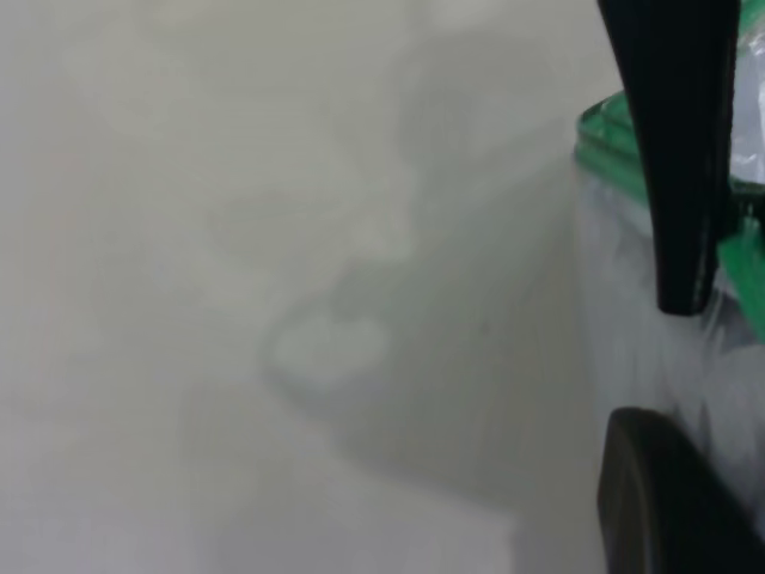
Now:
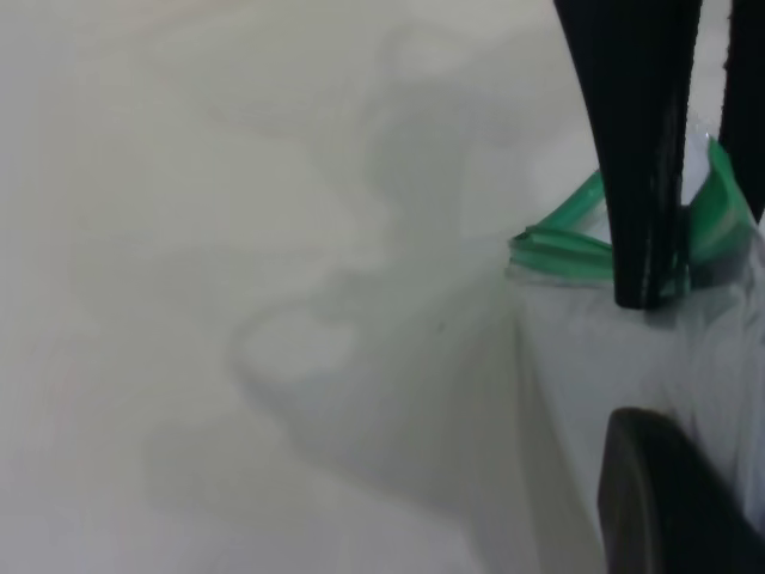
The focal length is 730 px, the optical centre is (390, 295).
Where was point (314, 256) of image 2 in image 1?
[342, 255]
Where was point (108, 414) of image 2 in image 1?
[146, 440]
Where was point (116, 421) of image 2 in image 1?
[155, 447]
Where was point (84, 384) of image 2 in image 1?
[120, 410]
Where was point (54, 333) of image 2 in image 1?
[85, 358]
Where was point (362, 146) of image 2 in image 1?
[383, 129]
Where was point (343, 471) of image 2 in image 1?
[390, 486]
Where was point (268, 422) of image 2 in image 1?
[308, 438]
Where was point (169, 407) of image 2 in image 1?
[206, 428]
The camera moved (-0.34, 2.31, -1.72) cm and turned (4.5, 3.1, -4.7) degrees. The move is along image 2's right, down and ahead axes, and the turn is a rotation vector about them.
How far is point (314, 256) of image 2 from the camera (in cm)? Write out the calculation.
In image 1: (342, 255)
Lens distortion: small
Without the rotation = (342, 255) rotated by (-4.5, -3.1, 4.7) degrees = (303, 307)
Disparity in y = 307 - 256 = 51 px
Pixels from centre = 307 - 295 = 12 px
Depth = (focal length * move down - pixels from centre * move ahead) / disparity = (730 * 2.31 - 12 * (-1.72)) / 51 = (1686.3 - (-20.64)) / 51 = 1706.94 / 51 = 33.5 cm
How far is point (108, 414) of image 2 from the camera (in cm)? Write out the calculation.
In image 1: (146, 440)
Lens distortion: small
Without the rotation = (146, 440) rotated by (-4.5, -3.1, 4.7) degrees = (82, 481)
Disparity in y = 481 - 414 = 67 px
Pixels from centre = 481 - 295 = 186 px
Depth = (focal length * move down - pixels from centre * move ahead) / disparity = (730 * 2.31 - 186 * (-1.72)) / 67 = (1686.3 - (-319.92)) / 67 = 2006.22 / 67 = 29.9 cm
